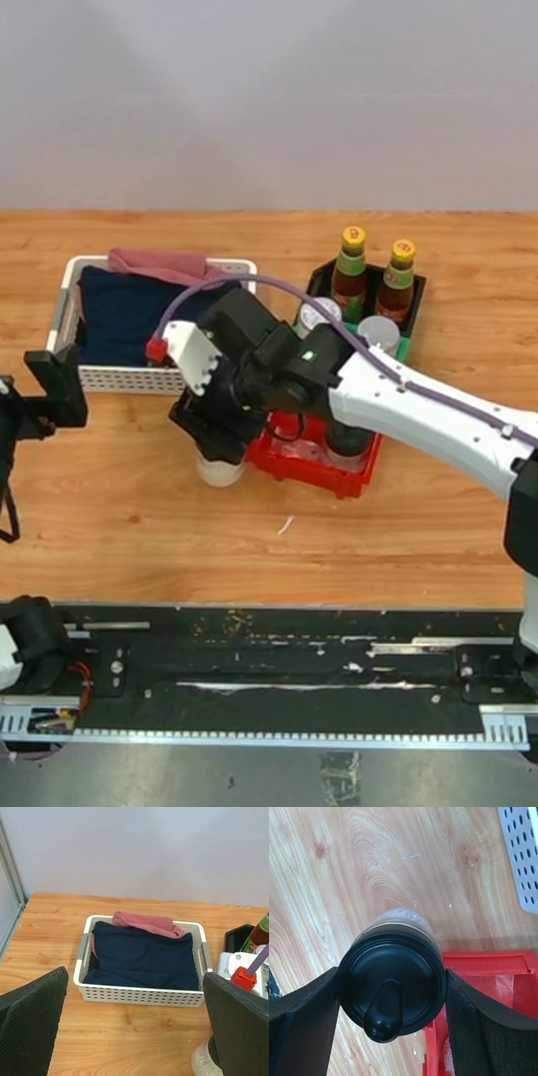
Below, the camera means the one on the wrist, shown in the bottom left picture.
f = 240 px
The distance separating the white basket at pixel [142, 995] and the spot at [169, 824] is roughly 44.6 cm.
The spot at [71, 1063] and the spot at [148, 857] sit about 56.2 cm from each other.
The distance from the camera to the spot at [46, 867] exceeds that to the white basket at pixel [142, 995] by 21.8 cm.
Between the spot at [71, 1063] and the spot at [169, 824], the one lying at greater depth is the spot at [169, 824].
